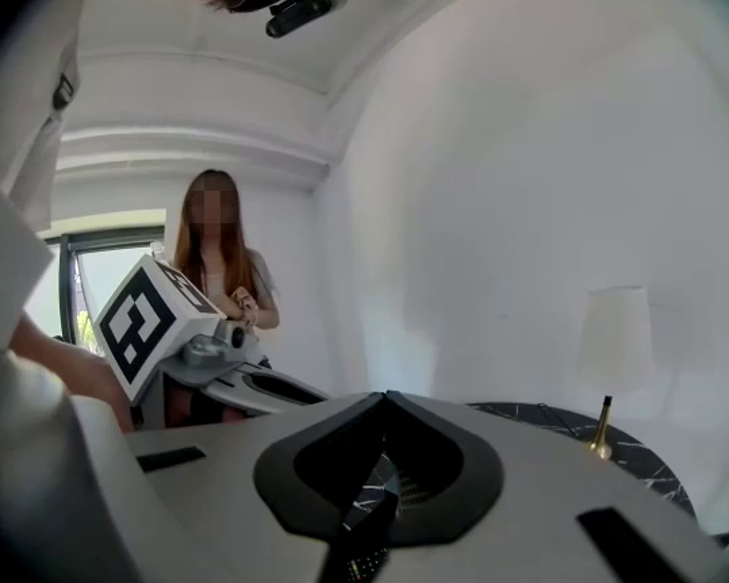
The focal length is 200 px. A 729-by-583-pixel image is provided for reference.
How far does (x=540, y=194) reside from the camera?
417 millimetres

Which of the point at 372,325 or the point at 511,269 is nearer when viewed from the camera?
the point at 511,269

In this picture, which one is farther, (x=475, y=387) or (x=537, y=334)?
(x=475, y=387)

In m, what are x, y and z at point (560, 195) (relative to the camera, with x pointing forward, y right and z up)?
(0.373, 0.518, 0.265)

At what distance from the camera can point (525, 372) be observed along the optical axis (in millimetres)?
495

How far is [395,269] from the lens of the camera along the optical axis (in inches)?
35.91

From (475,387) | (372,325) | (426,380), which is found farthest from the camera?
(372,325)

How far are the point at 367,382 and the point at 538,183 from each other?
1287mm

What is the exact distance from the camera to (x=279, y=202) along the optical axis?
1.43 m

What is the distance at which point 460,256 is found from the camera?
0.65 m

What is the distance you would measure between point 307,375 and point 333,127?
1880 mm

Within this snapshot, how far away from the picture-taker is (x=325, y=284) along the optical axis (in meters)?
1.51

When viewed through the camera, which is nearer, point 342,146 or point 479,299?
point 479,299

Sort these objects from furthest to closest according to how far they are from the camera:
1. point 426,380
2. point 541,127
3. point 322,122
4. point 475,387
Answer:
point 322,122 → point 426,380 → point 475,387 → point 541,127

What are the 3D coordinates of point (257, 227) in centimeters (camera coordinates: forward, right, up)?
(135.3, -76.1, 44.5)

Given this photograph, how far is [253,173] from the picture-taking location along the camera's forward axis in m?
1.20

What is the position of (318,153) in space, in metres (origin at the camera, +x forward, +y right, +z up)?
(1.143, -0.306, 0.861)

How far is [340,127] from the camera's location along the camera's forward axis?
1.17 meters

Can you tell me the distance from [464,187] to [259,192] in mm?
1379

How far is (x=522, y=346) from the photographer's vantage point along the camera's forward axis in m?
0.50

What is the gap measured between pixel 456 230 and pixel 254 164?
1281 millimetres

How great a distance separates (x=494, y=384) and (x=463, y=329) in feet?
0.75

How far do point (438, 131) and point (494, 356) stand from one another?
2.814 feet
